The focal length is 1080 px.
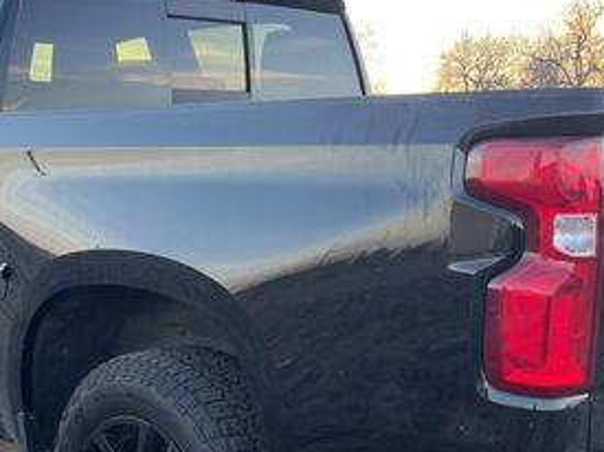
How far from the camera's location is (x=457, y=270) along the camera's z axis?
205 cm

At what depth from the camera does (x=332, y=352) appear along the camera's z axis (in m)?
2.26

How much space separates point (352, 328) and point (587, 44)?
30.9 meters

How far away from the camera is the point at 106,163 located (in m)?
2.78

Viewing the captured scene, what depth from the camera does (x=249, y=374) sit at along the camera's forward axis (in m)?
2.44

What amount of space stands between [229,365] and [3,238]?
0.85 m

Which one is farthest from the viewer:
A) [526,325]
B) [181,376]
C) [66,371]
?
[66,371]

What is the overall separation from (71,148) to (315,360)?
1.01 meters

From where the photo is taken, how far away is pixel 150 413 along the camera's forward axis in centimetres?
259

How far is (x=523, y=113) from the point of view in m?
2.00

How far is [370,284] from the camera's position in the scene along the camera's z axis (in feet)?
7.16

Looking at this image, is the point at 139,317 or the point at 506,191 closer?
the point at 506,191

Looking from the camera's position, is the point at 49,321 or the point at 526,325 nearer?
the point at 526,325

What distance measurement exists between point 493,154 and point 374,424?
0.60m

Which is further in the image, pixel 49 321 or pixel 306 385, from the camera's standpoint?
pixel 49 321

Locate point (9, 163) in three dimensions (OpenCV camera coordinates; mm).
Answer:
(-832, -178, 3043)

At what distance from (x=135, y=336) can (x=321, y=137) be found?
106 centimetres

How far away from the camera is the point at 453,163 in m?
2.06

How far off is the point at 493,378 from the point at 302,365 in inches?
18.0

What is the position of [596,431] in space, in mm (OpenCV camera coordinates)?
(561, 393, 2063)

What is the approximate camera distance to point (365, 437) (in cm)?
222

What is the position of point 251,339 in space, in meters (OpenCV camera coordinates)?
(-0.11, 0.25, 2.40)

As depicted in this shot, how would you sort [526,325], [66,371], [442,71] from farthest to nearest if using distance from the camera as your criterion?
[442,71] > [66,371] > [526,325]
